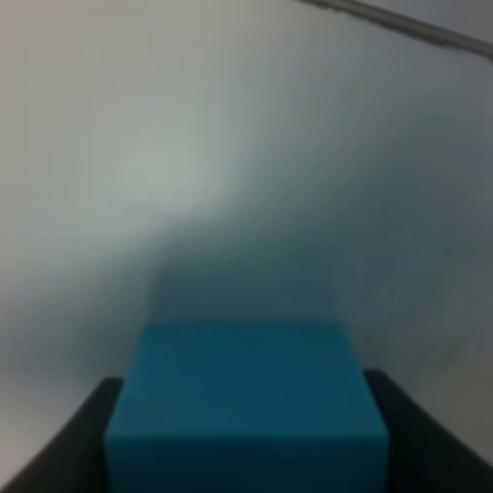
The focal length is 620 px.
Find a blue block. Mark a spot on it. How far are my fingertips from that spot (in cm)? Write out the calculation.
Where the fingertips would meet: at (228, 403), depth ≈ 12.0 cm
Blue block: at (230, 408), depth ≈ 9.9 cm
Ahead = object depth - fingertip depth = 9.9 - 12.0 = -2.1 cm
Right of the fingertips ≈ 0.0 cm
Down from the fingertips ≈ -0.5 cm
Distance = √(ahead² + right² + down²) = √((-2.1)² + 0.0² + (-0.5)²) = 2.2 cm
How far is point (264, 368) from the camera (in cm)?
11.1
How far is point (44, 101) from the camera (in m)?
0.123
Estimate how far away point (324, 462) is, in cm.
9.2
